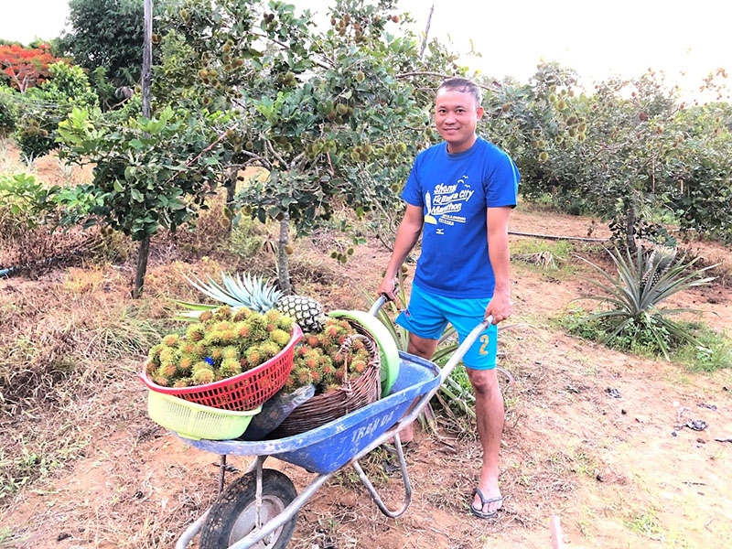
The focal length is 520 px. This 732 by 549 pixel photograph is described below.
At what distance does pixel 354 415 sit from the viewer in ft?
5.48

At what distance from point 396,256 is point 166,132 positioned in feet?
5.60

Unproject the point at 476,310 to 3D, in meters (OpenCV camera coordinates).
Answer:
(0.50, 0.16, 2.39)

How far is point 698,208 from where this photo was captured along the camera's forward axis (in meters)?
6.16

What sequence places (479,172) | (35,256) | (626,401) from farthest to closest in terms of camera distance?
(35,256), (626,401), (479,172)

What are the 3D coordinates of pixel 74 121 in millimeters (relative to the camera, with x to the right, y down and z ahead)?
(-1699, -894, 3051)

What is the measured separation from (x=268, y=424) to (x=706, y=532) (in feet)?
7.06

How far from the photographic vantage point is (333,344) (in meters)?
1.92

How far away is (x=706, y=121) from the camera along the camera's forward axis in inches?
285

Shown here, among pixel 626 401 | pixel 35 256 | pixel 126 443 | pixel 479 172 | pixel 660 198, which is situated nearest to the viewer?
pixel 479 172

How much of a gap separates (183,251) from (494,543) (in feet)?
14.0

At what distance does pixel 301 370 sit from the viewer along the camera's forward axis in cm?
173

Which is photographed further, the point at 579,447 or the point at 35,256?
the point at 35,256

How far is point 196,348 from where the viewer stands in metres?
1.57

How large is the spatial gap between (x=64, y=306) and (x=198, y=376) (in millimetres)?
3005

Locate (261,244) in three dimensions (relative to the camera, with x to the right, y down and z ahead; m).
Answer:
(-1.13, -0.32, 5.66)

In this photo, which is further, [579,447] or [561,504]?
[579,447]

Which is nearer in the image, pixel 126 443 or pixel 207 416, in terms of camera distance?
pixel 207 416

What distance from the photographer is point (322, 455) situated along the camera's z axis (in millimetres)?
1693

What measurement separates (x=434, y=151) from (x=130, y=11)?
1565 cm

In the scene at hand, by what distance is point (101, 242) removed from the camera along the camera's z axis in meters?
5.12

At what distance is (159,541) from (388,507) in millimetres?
1008

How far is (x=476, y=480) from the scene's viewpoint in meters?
2.69
